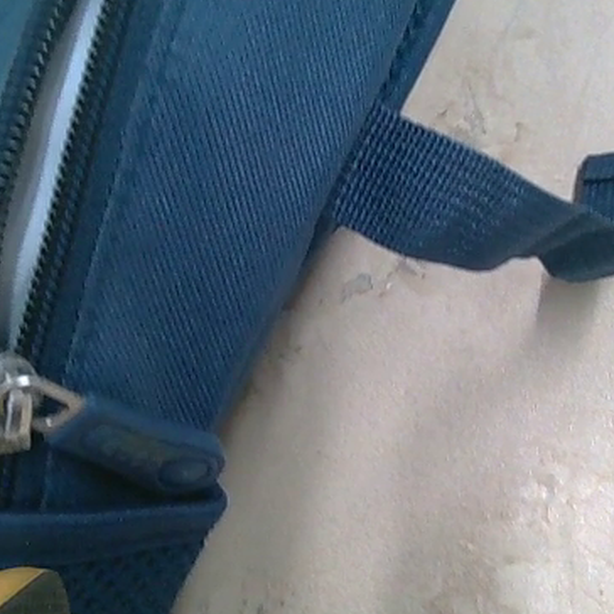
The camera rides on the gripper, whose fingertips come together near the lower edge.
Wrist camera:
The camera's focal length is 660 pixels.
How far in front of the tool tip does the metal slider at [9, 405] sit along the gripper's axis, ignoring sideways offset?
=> 28 millimetres.
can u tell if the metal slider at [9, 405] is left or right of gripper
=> Looks like left.
